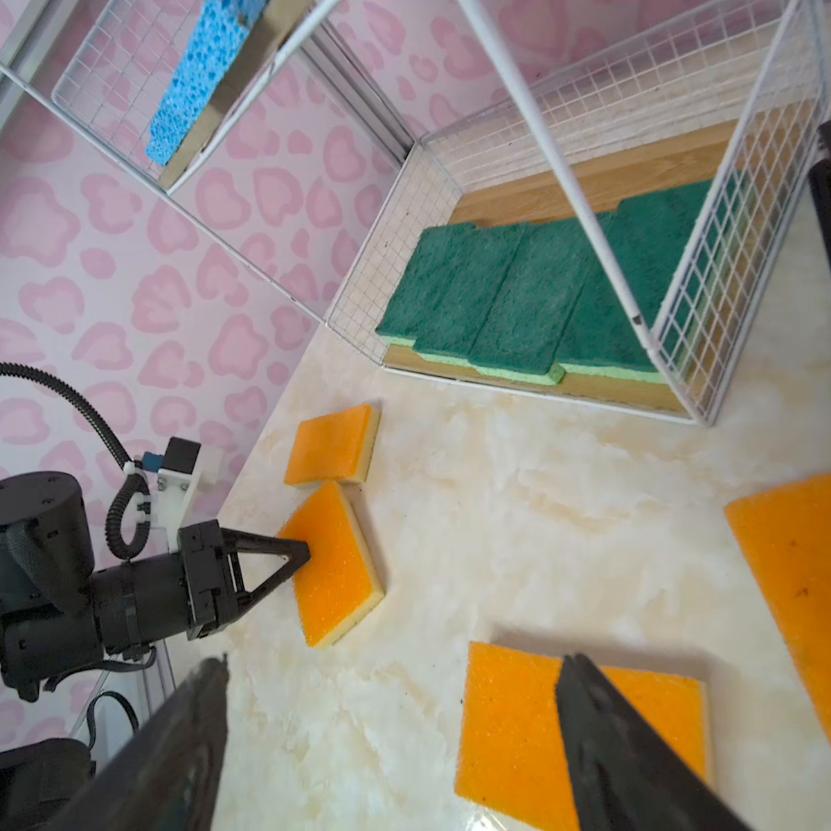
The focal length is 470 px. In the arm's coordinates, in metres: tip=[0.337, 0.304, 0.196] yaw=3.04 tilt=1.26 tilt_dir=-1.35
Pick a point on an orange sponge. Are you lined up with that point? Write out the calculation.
Orange sponge: at (340, 590)
Spot straight below the gripper: (688, 743)
Error right in the image ≈ -0.211 m
Error up in the image ≈ 0.107 m
Image right, in the arm's axes = (cos(yaw), sin(yaw)) = (cos(3.04), sin(3.04)) = (-0.995, 0.101)
Image up, in the arm's axes = (-sin(yaw), cos(yaw)) = (-0.101, -0.995)
Move = error right × image right + error up × image up = -0.211 × (-0.995, 0.101) + 0.107 × (-0.101, -0.995) = (0.199, -0.128) m
New position = tip + move = (0.337, 0.304) + (0.199, -0.128) = (0.536, 0.176) m
Distance to move = √(0.199² + (-0.128)²) = 0.237 m
Lined up (within 0.02 m)? 0.237 ≥ 0.02, so no
